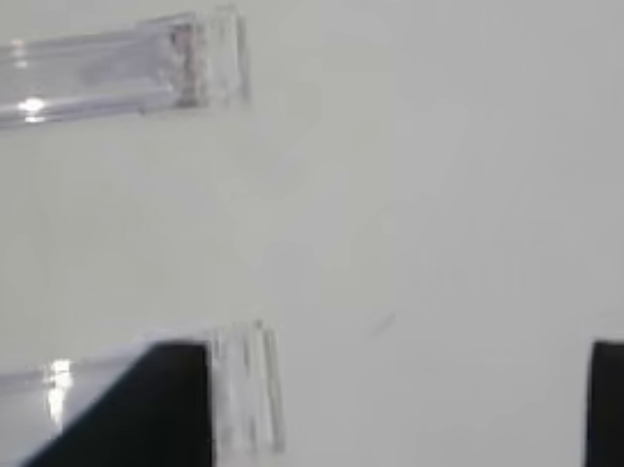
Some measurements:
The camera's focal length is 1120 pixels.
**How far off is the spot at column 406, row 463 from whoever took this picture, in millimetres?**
327 millimetres

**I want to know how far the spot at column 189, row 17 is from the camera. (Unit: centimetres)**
41.6 centimetres

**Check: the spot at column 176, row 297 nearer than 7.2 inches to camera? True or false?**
false

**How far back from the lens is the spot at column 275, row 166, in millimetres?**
381 millimetres

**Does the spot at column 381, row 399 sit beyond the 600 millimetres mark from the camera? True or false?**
false

